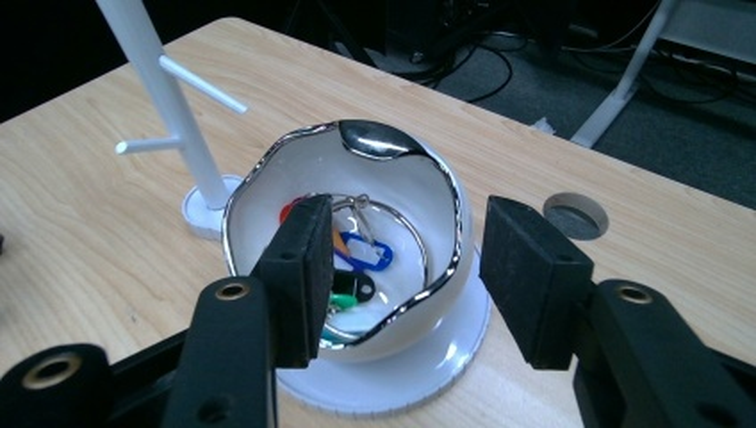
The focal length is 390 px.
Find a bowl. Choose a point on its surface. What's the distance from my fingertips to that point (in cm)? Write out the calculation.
Where the fingertips would meet: pixel (407, 236), depth ≈ 11.2 cm
Bowl: pixel (371, 150), depth ≈ 19.4 cm
Forward = object depth − fingertip depth = 19.4 − 11.2 = 8.2 cm
Right of the fingertips ≈ -1.2 cm
Down from the fingertips ≈ -3.8 cm
Total distance = √(forward² + right² + down²) = √(8.2² + (-1.2)² + (-3.8)²) = 9.1 cm
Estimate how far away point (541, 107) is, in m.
1.46
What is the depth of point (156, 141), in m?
0.24
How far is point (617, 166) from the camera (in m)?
0.34
